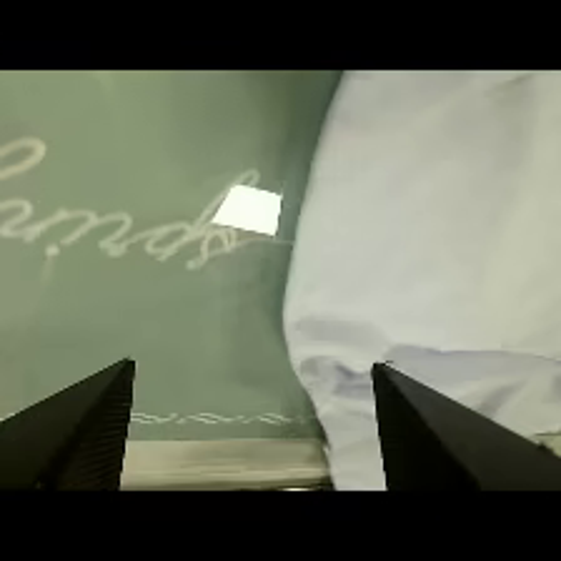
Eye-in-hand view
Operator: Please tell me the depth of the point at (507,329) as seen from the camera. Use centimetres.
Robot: 31.6cm.
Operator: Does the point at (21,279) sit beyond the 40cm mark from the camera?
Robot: Nope.
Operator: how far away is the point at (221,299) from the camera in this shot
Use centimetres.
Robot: 24.1cm.
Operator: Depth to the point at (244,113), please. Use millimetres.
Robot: 183mm.
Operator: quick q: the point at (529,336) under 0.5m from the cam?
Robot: Yep.
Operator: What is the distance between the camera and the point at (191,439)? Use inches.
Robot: 12.4in.
